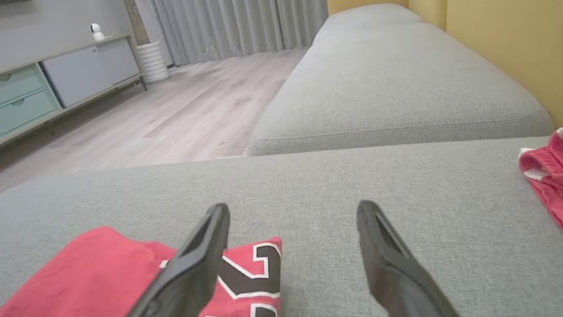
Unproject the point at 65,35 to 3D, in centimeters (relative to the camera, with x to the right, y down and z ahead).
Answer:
(-168.7, -95.8, 256.1)

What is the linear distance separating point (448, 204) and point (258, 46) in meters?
3.743

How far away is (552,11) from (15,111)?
2.465 m

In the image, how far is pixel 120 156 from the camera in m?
1.648

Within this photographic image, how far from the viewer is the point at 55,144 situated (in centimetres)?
206.8

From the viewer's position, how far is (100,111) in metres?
2.669

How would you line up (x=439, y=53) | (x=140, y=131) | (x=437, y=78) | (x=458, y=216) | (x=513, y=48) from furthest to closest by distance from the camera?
1. (x=140, y=131)
2. (x=439, y=53)
3. (x=513, y=48)
4. (x=437, y=78)
5. (x=458, y=216)

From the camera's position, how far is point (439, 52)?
32.77 inches

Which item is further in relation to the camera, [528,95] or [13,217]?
[528,95]

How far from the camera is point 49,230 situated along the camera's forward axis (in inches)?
14.41

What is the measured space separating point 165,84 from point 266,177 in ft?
10.231

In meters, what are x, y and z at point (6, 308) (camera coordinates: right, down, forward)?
(-0.168, 0.091, 0.183)

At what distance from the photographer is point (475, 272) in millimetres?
206

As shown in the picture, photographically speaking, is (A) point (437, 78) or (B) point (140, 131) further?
(B) point (140, 131)

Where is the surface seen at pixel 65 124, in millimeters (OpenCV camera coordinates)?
(-1660, -258, 2480)

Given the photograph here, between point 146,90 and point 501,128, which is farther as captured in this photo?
point 146,90

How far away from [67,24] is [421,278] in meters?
3.228

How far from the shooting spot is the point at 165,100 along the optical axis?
99.69 inches

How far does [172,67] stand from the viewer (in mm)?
4039

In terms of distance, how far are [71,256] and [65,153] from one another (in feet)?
6.635

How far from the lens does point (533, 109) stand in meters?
0.519

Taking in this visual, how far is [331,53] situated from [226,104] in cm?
119.2

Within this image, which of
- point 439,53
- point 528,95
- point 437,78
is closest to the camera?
point 528,95
